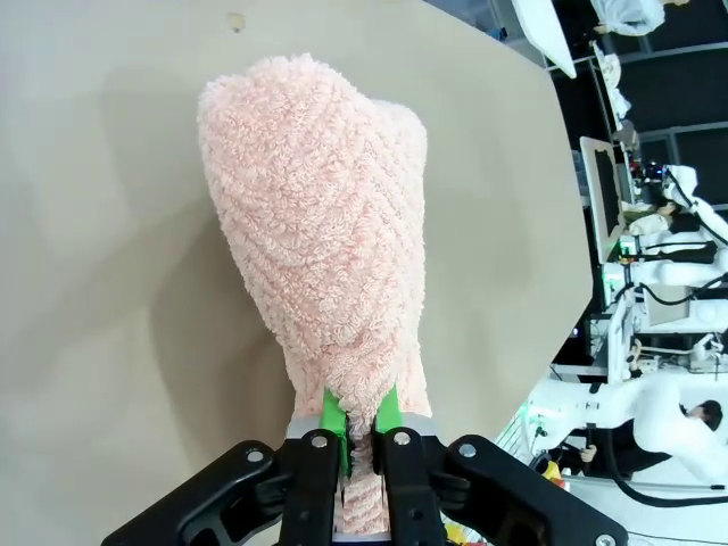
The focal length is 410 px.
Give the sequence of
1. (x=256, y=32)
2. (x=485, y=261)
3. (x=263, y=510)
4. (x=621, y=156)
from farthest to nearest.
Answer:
(x=621, y=156) > (x=485, y=261) > (x=256, y=32) > (x=263, y=510)

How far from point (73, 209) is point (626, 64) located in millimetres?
5224

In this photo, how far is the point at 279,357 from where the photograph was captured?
27.4 centimetres

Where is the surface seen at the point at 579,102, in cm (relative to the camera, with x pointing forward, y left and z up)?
(373.0, -232.4, 189.1)

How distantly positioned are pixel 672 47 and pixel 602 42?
886 mm

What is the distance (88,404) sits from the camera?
17.8 centimetres

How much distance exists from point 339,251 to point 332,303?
0.049 feet

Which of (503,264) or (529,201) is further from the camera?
(529,201)

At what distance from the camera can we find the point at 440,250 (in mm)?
428

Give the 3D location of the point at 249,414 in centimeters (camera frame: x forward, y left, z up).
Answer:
(25.3, 7.4, -8.8)

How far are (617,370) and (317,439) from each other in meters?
2.32

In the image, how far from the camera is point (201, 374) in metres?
0.23

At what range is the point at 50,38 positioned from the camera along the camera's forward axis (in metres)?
0.16

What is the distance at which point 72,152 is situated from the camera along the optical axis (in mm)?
177

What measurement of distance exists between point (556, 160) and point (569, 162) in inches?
5.35

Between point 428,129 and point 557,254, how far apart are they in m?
0.47

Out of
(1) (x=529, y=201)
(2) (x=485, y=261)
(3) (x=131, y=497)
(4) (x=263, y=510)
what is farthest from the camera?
(1) (x=529, y=201)

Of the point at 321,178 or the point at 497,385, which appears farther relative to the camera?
the point at 497,385

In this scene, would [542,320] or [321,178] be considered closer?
[321,178]

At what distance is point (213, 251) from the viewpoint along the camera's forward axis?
0.24m

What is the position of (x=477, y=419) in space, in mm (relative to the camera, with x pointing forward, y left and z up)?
(477, -141, -173)

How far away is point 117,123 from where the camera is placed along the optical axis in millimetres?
196

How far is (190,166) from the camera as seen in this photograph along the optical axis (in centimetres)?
23.2
